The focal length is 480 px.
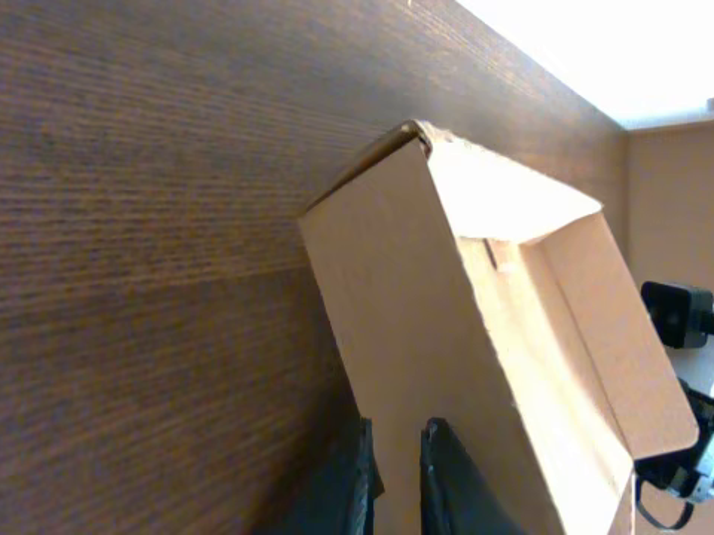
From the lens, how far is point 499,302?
0.196m

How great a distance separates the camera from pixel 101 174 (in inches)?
5.36

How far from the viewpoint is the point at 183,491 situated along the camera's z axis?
6.11 inches

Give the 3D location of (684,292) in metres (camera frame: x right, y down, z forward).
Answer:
(0.222, 0.017, 0.305)

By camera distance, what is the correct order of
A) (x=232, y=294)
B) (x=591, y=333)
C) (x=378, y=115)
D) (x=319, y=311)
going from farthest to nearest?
(x=591, y=333), (x=378, y=115), (x=319, y=311), (x=232, y=294)

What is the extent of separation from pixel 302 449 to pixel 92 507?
0.254ft

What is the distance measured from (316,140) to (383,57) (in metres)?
0.068

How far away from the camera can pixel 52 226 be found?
0.418 feet

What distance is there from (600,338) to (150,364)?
22.6 cm

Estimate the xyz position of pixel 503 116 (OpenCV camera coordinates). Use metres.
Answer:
(0.110, -0.114, 0.354)

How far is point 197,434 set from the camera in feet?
0.521

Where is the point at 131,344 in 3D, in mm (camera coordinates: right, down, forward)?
(-63, 22, 142)

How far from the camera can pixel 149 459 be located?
0.480 feet

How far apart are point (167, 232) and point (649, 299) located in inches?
12.75

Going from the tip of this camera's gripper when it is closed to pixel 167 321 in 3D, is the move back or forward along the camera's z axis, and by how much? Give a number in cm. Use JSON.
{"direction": "forward", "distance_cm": 5.6}

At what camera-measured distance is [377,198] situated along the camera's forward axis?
0.112 m

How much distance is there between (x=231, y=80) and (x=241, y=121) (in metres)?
0.013

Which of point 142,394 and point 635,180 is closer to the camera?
point 142,394

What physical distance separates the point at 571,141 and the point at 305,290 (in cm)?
42.9

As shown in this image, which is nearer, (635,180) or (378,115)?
(378,115)

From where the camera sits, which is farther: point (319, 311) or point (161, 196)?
point (319, 311)

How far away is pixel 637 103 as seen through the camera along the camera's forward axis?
1.986ft

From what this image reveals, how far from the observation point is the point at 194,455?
0.158m

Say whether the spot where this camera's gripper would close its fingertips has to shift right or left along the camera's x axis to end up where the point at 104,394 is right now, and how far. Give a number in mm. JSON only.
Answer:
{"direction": "left", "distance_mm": 76}

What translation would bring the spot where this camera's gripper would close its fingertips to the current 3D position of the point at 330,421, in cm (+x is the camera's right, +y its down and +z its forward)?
(-1.9, 3.2, 11.3)

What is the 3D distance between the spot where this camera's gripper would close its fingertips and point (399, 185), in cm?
5.4

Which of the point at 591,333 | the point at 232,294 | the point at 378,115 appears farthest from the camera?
the point at 591,333
